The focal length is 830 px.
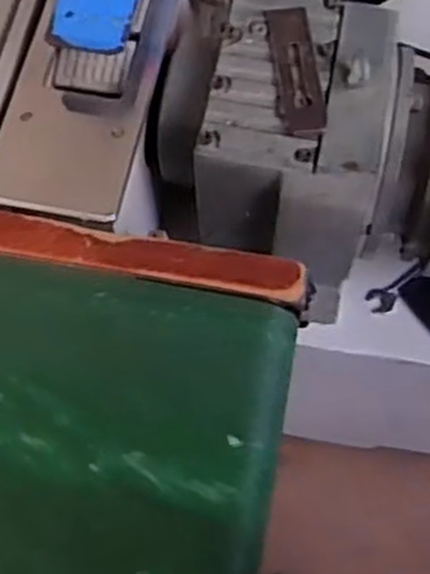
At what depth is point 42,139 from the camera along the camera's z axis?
2.804ft

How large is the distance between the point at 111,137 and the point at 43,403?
0.28m

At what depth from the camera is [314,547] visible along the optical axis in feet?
5.22

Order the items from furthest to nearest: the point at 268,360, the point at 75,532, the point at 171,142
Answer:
the point at 171,142 > the point at 268,360 > the point at 75,532

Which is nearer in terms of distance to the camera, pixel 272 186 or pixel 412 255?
pixel 272 186

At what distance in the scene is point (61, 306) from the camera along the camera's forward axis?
77.1cm

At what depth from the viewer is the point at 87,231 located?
803mm

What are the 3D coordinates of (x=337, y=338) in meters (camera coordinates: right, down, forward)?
(0.168, 0.070, 1.124)

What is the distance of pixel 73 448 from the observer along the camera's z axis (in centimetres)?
71.5

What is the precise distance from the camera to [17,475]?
705 millimetres

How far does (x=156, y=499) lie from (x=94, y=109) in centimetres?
41.0

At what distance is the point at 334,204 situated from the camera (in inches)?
35.72

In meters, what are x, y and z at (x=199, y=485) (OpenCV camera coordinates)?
(-0.013, 0.169, 0.709)

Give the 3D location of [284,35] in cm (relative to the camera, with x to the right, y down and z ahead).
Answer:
(8.0, -28.5, 93.3)

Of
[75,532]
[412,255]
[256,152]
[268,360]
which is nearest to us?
[75,532]

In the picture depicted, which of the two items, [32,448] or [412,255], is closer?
[32,448]

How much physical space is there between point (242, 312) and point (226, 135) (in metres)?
0.21

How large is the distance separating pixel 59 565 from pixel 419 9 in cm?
113.6

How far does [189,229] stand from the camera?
3.746ft

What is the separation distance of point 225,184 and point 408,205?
227 millimetres

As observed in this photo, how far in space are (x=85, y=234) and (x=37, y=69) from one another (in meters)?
0.21

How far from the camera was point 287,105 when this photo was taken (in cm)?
89.3
